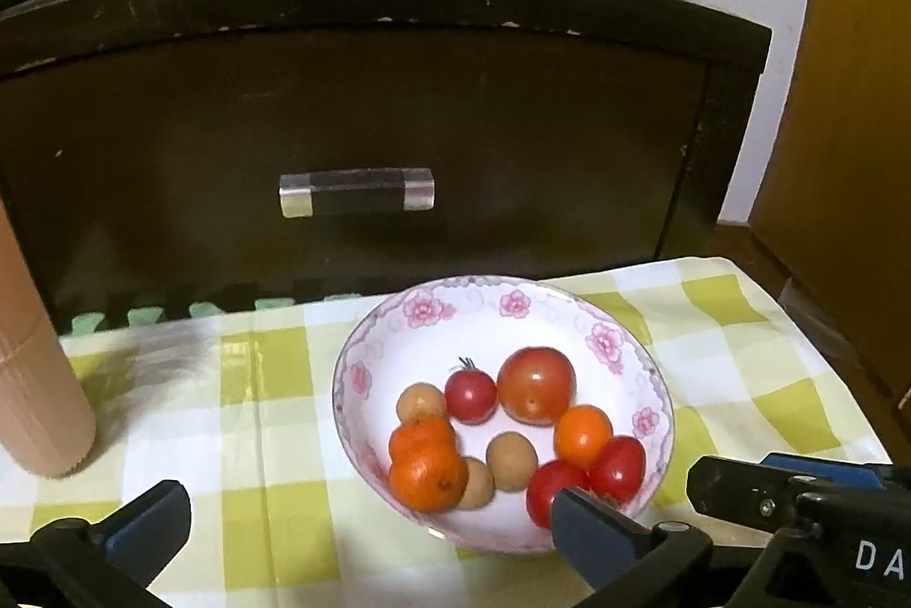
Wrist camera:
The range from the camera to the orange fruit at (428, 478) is 23.6 cm.
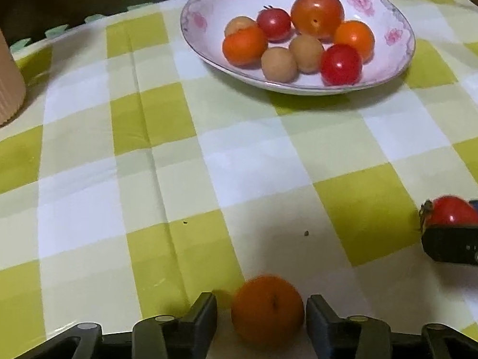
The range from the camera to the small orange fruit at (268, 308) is 14.8 cm.
